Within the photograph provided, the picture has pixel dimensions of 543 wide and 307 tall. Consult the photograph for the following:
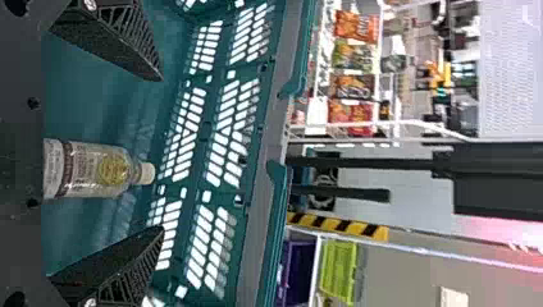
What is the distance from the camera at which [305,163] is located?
4.663 feet

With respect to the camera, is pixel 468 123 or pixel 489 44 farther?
pixel 468 123

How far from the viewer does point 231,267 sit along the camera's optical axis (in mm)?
307

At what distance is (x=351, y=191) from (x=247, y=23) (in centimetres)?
125.9

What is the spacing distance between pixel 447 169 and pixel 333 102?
0.57 m

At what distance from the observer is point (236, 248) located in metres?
0.31

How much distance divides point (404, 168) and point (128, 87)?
42.12 inches

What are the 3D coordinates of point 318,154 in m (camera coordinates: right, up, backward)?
(0.342, -0.015, -2.239)

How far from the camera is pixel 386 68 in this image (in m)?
1.14

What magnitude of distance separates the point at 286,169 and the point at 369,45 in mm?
1342

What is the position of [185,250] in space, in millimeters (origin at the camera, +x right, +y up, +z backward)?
(-115, -124, -351)

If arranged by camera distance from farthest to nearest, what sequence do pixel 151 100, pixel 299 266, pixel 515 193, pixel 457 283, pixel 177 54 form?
pixel 299 266
pixel 457 283
pixel 515 193
pixel 177 54
pixel 151 100

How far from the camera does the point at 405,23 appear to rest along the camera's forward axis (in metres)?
1.62

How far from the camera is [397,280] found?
1.71 m

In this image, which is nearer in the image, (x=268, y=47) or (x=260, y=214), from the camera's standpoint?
(x=260, y=214)

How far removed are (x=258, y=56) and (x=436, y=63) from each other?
21.974ft

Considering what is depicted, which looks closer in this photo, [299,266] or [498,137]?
[498,137]

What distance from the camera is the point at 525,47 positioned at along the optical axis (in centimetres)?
105.8

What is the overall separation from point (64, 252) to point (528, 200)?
1.31 metres

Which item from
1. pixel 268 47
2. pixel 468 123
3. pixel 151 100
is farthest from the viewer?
pixel 468 123

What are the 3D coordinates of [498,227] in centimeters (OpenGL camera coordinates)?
(123.4, -41.4, -152.4)

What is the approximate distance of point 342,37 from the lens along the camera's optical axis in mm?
1446

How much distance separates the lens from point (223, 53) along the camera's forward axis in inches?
16.17
